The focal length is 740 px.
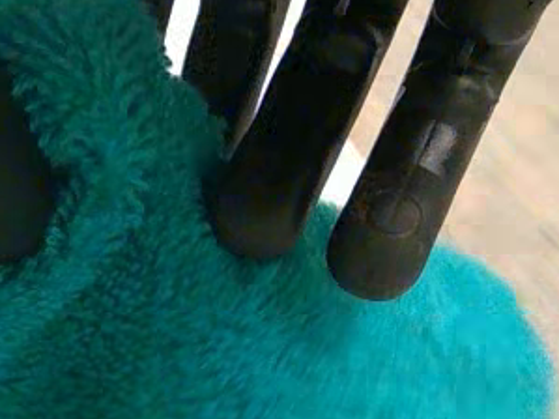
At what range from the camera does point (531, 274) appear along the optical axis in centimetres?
69.4

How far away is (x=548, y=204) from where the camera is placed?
0.705 m

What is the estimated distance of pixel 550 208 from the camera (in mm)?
703

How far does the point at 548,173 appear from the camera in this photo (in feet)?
2.343

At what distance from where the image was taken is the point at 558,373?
2.143 feet
